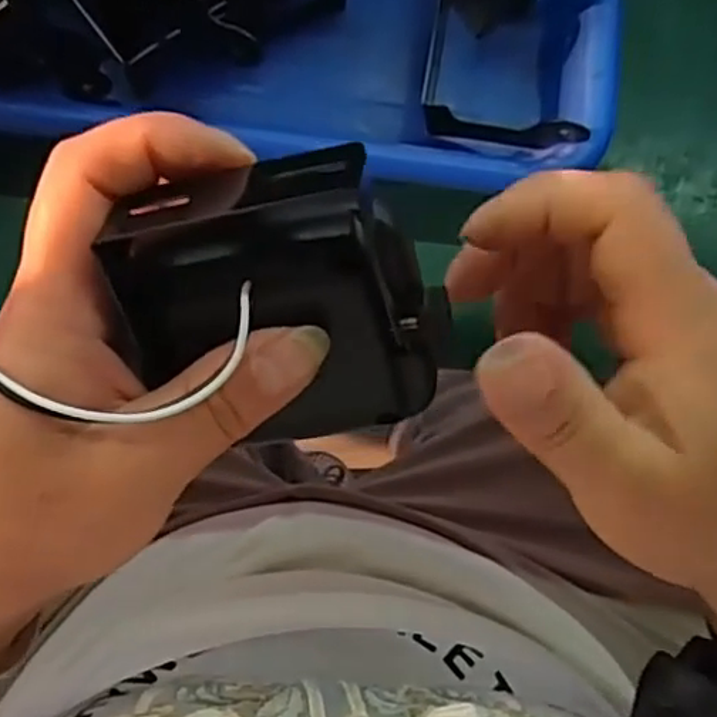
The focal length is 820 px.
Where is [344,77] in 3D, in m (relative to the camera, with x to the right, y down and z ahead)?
(-0.005, -0.097, 0.290)

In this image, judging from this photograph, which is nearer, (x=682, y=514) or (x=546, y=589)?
(x=682, y=514)

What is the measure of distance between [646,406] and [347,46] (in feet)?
0.545

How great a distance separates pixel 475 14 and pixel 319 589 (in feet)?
0.788

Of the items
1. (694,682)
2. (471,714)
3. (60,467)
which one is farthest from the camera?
(694,682)

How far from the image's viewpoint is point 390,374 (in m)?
0.211

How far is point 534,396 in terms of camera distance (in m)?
0.179

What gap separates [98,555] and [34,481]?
27mm

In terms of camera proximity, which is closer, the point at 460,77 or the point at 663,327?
the point at 663,327

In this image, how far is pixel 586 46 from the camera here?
0.278 meters

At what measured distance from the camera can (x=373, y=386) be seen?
0.690 ft

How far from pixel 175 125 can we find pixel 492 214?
78mm

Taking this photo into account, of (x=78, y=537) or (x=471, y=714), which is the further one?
(x=471, y=714)

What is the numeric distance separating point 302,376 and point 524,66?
0.545 ft

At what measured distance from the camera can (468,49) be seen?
0.300m

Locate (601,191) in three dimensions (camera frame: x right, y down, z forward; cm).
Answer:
(5.6, -3.8, 19.3)

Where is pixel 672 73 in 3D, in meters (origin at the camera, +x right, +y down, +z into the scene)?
(0.117, -0.106, 0.316)

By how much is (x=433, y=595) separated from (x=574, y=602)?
0.346 ft

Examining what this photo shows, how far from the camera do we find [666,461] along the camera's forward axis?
0.622ft

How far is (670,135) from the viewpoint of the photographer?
1.002 feet

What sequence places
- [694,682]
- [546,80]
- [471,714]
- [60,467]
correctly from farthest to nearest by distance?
[546,80] > [694,682] > [471,714] > [60,467]

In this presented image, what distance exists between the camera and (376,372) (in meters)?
0.209

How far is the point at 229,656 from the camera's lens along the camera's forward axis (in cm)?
27.3
